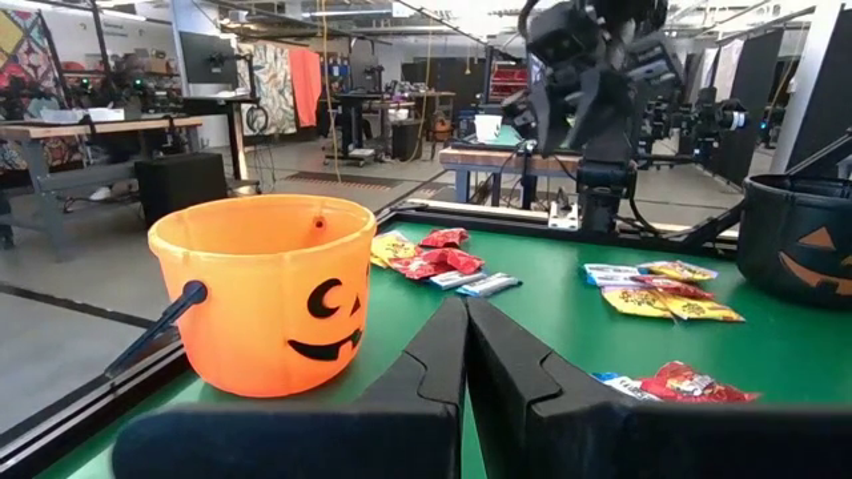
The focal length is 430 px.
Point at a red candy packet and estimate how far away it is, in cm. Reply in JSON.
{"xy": [442, 234], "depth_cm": 70.8}
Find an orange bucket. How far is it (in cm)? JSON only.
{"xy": [273, 321], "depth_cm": 29.9}
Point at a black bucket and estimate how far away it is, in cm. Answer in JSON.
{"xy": [794, 250], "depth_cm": 49.3}
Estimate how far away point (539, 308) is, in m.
0.505
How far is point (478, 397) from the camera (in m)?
0.088
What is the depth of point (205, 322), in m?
0.300
